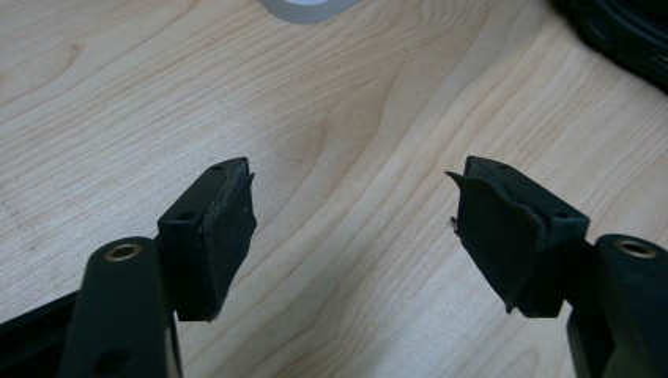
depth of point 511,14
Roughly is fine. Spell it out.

two hundred twelve millimetres

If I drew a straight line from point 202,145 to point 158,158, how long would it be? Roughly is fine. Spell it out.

eighteen millimetres

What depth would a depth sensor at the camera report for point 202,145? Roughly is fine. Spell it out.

one hundred forty-seven millimetres

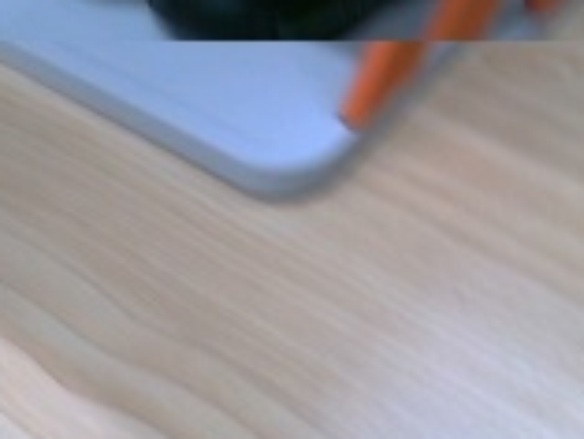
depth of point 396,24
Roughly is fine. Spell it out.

three hundred fourteen millimetres

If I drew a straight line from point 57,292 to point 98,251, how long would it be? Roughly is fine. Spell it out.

eighteen millimetres

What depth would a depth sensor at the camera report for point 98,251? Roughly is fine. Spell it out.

two hundred forty-five millimetres

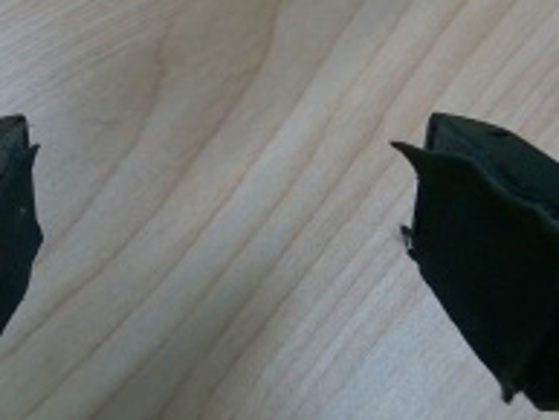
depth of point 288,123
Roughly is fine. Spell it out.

one hundred forty-nine millimetres

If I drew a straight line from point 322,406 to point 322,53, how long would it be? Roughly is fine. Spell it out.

eighty-three millimetres

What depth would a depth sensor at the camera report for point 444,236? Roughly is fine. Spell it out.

ninety-nine millimetres

